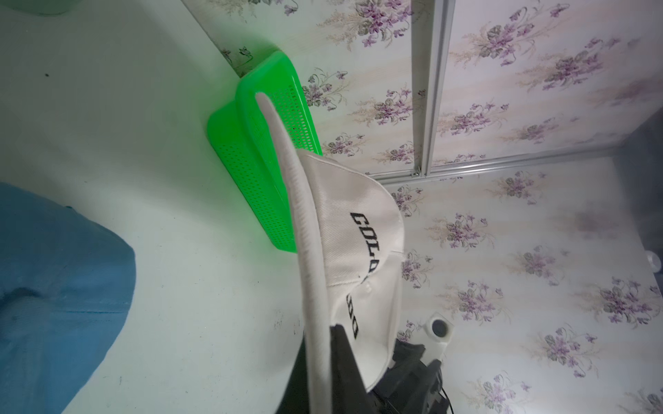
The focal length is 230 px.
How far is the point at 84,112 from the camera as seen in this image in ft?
0.743

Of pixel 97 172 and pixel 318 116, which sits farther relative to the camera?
pixel 318 116

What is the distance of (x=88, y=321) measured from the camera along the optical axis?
0.137 meters

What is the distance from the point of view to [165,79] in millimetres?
312

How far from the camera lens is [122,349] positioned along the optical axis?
23.8 cm

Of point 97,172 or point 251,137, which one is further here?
point 251,137

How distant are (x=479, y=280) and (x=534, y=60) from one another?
57.9 centimetres

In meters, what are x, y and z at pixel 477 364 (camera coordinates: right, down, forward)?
(0.447, 0.449, 0.692)

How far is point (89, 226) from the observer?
148 mm

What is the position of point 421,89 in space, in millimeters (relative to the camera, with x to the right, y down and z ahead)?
(227, -259, 558)

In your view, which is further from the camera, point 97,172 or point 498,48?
point 498,48

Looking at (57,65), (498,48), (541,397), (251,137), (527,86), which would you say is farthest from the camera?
(541,397)

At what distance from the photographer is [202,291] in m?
0.338

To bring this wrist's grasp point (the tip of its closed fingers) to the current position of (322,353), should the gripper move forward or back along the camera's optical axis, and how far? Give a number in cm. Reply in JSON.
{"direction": "back", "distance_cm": 2.4}

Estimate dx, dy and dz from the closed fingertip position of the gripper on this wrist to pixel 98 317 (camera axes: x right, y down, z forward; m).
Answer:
(-0.142, 0.015, 0.049)

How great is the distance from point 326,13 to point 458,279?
787 mm

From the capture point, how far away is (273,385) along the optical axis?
0.483 metres

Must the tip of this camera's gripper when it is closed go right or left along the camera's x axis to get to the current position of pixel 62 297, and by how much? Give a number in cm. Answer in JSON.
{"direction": "left", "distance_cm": 13.9}

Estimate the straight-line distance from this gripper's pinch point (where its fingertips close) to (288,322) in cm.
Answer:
52.5

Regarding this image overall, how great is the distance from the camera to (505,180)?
810 mm

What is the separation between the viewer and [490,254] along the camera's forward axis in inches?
30.03

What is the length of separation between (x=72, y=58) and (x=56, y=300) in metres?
0.229

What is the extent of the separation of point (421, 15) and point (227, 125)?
1.257 ft

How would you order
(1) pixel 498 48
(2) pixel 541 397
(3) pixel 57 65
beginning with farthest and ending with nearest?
(2) pixel 541 397
(1) pixel 498 48
(3) pixel 57 65

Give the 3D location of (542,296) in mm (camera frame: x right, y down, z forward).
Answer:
(644, 258, 695)

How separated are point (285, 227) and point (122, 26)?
0.336 m

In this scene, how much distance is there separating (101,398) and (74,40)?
322 mm
